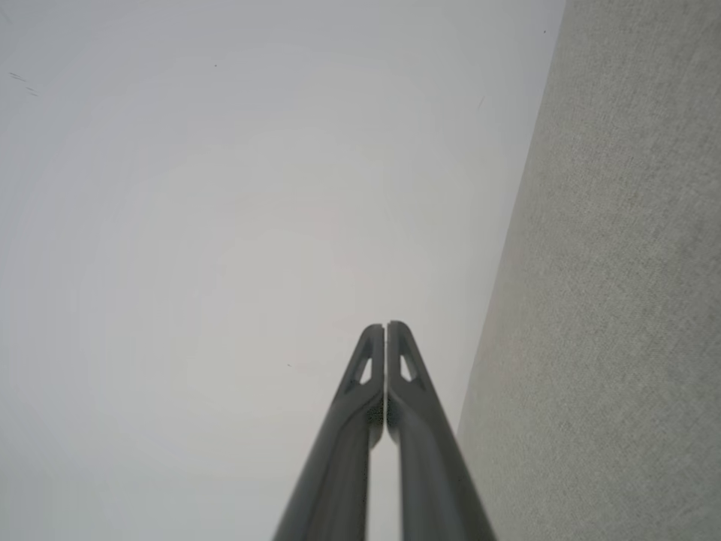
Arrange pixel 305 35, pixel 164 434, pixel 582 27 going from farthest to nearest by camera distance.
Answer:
pixel 164 434 → pixel 305 35 → pixel 582 27

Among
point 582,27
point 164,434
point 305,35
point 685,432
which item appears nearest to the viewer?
point 685,432

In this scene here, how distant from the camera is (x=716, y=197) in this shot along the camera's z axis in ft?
0.440

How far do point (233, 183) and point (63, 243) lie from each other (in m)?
0.264

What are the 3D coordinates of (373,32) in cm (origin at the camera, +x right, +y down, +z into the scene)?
(1.6, -28.3, 43.6)

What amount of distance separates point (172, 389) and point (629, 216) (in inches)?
27.28

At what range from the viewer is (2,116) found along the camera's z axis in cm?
46.0

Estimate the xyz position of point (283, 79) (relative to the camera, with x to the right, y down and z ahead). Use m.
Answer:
(-0.094, -0.234, 0.455)

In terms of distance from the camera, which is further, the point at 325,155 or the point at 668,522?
the point at 325,155

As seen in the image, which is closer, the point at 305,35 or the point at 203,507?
the point at 305,35

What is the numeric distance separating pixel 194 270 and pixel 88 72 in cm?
27.4

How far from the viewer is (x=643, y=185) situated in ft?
0.569

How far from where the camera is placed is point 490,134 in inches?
19.03

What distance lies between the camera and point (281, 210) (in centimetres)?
52.1

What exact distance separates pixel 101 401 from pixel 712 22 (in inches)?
33.51

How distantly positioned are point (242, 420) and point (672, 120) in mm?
716

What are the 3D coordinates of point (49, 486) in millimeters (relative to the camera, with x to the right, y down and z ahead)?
(-615, 426, 730)

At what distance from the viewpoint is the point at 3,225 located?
51.9 centimetres

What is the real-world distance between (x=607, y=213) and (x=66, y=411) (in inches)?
33.48

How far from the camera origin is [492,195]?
51.7 cm

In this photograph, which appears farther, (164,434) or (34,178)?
(164,434)

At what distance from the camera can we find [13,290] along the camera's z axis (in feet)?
1.854

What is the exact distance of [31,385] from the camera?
2.088 ft
